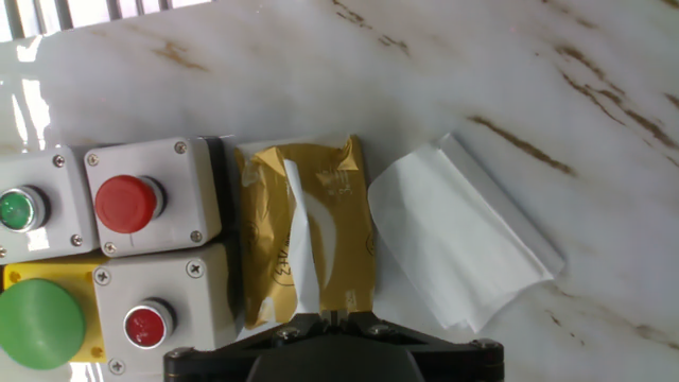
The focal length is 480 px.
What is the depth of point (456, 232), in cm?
35.7
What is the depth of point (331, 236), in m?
0.31
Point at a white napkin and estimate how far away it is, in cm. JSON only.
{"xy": [470, 249], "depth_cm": 35.8}
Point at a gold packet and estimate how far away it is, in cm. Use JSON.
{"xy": [329, 159], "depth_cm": 32.3}
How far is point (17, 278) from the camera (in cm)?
32.6
